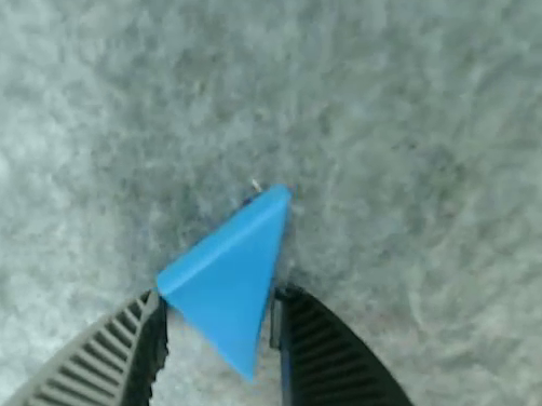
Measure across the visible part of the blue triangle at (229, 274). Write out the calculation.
Actual span ≈ 2.2 cm
Edges: (174, 262), (270, 283)
Apparent span = sqrt((270 - 174)^2 + (283 - 262)^2) = 98 px
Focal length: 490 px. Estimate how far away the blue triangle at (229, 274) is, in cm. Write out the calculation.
Depth = focal length * actual span / apparent span = 490 * 2.2 / 98 = 11.0 cm
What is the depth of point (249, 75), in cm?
9.7
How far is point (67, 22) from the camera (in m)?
0.091
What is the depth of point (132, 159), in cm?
10.3
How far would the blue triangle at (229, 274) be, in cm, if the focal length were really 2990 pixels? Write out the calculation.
Depth = focal length * actual span / apparent span = 2990 * 2.2 / 98 = 67.1 cm
